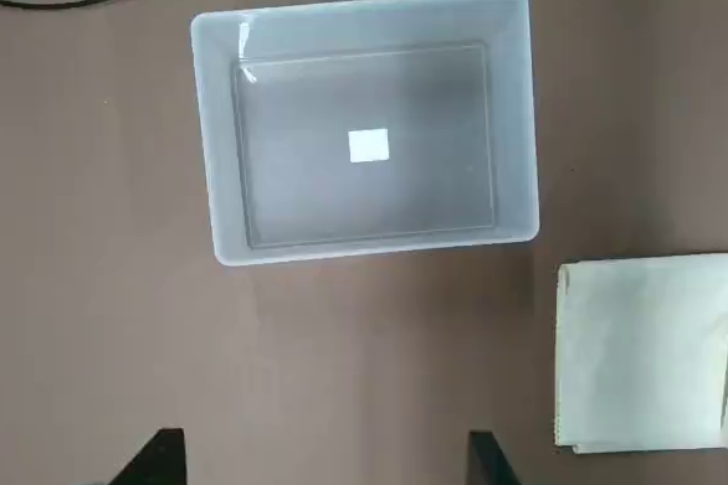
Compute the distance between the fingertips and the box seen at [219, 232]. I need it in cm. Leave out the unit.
36.5
